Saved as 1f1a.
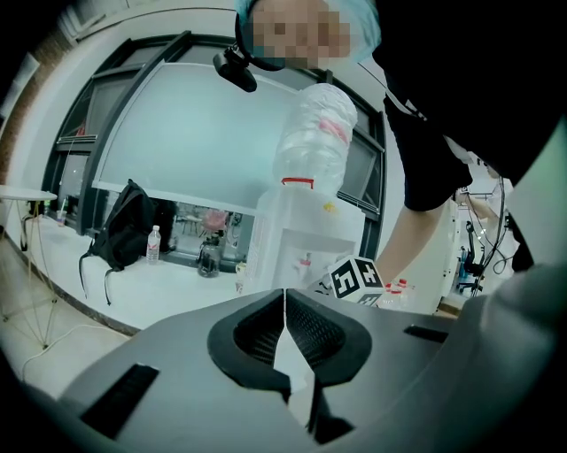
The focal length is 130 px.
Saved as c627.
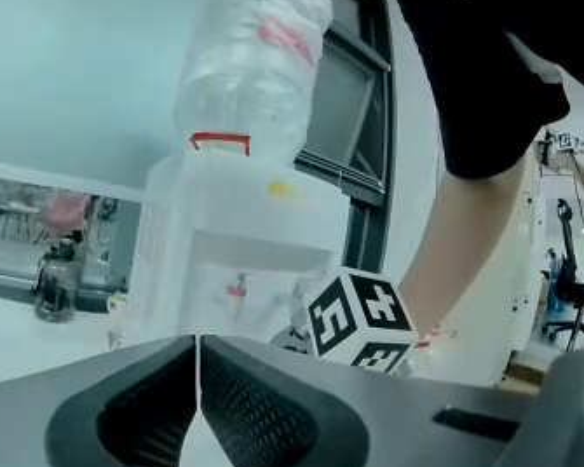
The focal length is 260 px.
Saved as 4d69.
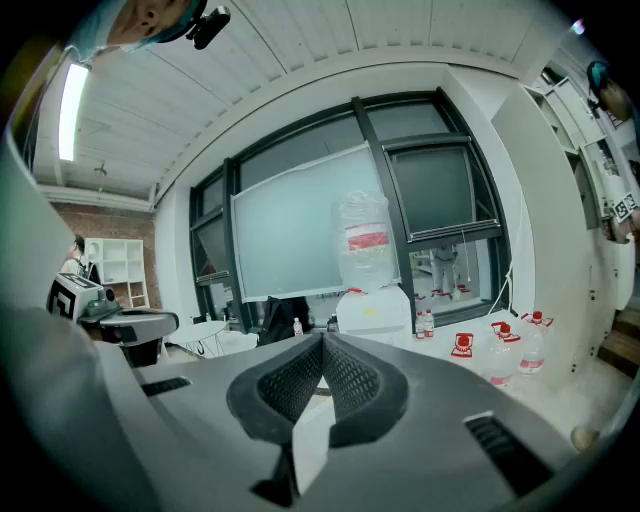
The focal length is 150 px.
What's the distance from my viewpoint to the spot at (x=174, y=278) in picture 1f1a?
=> 61.9 centimetres.
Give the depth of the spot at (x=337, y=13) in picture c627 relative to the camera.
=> 151.1 centimetres.
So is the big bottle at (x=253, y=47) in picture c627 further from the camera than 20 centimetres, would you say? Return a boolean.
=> True
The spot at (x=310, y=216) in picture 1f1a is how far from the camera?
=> 35.8 centimetres.
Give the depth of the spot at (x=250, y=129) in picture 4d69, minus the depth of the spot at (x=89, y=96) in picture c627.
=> 73.5 centimetres.
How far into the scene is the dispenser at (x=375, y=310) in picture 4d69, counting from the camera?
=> 62.3 centimetres.
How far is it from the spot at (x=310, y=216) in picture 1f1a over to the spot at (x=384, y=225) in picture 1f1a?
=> 142.3 centimetres.
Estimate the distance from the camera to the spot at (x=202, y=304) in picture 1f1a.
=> 56.6 centimetres.
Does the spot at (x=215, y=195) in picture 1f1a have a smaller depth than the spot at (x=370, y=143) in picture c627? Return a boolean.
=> True
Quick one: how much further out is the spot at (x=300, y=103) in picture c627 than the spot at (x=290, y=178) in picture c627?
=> 6.7 centimetres.
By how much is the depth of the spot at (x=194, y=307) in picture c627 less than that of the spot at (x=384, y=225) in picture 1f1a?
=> 92.4 centimetres.
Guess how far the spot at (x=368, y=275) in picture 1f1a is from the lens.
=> 20.8 centimetres.
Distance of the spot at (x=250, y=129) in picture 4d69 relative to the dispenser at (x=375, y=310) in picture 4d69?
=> 230.4 centimetres.
